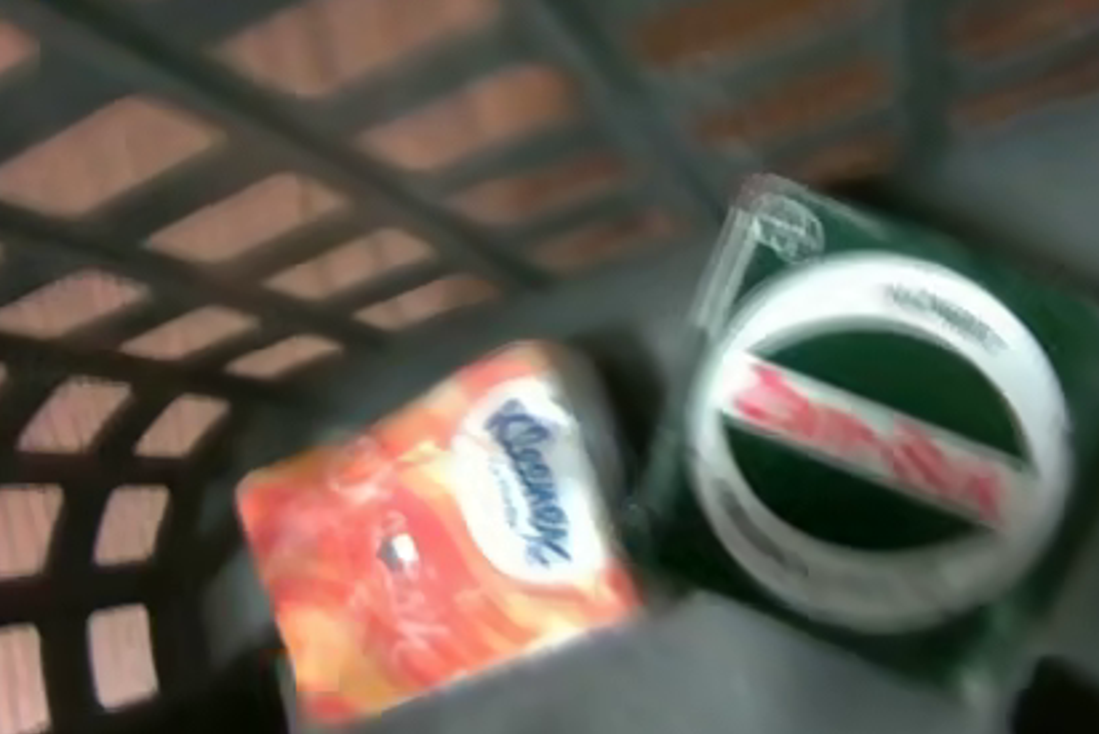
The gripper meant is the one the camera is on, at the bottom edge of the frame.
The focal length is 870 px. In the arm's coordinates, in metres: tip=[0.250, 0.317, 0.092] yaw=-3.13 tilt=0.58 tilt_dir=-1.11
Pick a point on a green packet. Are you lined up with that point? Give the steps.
Green packet: pixel (908, 407)
Where the gripper would land: (741, 607)
Offset right in the image ≈ 0.030 m
Offset up in the image ≈ 0.036 m
Image right, in the arm's axes = (cos(yaw), sin(yaw)) = (cos(-3.13), sin(-3.13)) = (-1.000, -0.012)
Image up, in the arm's axes = (-sin(yaw), cos(yaw)) = (0.012, -1.000)
Move = offset right * image right + offset up * image up = 0.030 * (-1.000, -0.012) + 0.036 * (0.012, -1.000) = (-0.030, -0.036) m
Target = tip + move = (0.250, 0.317) + (-0.030, -0.036) = (0.220, 0.281) m
Distance to move = sqrt((-0.030)^2 + (-0.036)^2) = 0.047 m
Lined up (within 0.02 m)? 0.047 >= 0.02, so no
